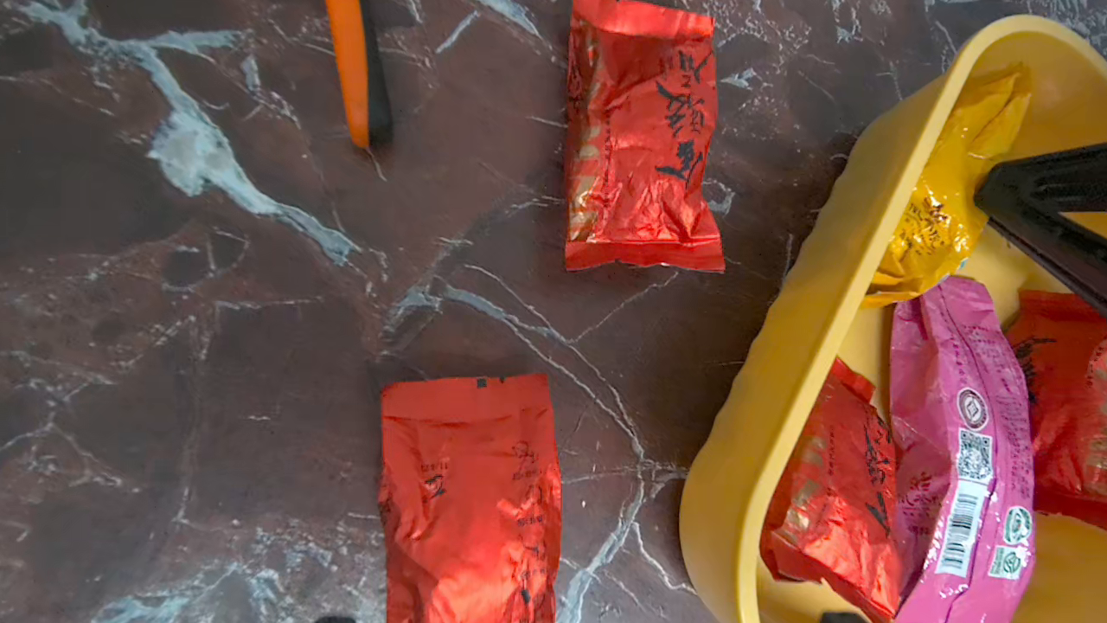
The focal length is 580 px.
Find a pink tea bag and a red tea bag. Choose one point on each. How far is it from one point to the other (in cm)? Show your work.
Pink tea bag: at (959, 382), depth ≈ 22.2 cm
Red tea bag: at (469, 482), depth ≈ 18.0 cm
Gap in the image plane ≈ 18.0 cm
Depth gap = 22.2 - 18.0 = 4.2 cm
Distance = sqrt(gap in the image plane^2 + depth gap^2) = sqrt(18.0^2 + 4.2^2) = 18.5 cm
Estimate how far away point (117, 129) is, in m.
0.178
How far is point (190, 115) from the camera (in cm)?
18.4
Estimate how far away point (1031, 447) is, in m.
0.229
